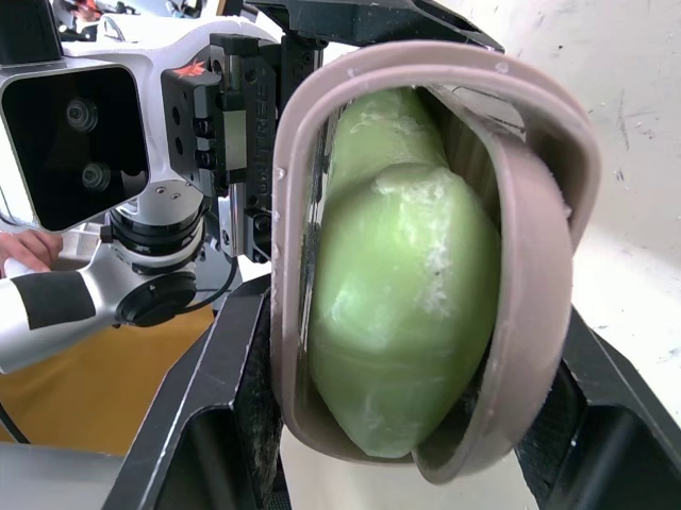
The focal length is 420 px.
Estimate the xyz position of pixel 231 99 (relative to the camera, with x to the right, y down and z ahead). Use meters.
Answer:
(-0.033, -0.047, 0.124)

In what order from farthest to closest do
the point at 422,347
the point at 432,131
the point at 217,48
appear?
the point at 217,48, the point at 432,131, the point at 422,347

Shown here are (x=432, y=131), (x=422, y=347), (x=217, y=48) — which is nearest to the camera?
(x=422, y=347)

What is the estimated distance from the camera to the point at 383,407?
0.061m

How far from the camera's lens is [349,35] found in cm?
9.2

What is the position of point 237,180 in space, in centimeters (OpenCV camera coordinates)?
(-3.5, -2.5, 13.8)

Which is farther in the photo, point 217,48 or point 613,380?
point 217,48

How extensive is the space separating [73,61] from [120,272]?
0.220 m

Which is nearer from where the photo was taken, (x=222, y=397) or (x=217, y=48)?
(x=222, y=397)

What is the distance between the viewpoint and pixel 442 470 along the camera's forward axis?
0.211 ft

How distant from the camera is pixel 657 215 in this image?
0.121 m

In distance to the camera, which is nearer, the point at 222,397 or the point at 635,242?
the point at 222,397

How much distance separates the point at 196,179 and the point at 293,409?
0.093m

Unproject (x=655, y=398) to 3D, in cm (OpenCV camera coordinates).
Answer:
(4.6, 2.1, 6.0)

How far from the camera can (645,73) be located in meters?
0.119

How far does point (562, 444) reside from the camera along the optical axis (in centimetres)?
6.3

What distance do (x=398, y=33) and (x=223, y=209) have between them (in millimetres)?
87

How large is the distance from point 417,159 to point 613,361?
1.77 inches

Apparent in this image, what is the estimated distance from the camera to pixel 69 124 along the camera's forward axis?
114mm

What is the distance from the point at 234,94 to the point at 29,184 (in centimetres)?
6.1

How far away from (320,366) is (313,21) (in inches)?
3.29

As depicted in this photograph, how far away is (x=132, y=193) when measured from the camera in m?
0.139

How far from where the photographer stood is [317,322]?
0.202 ft
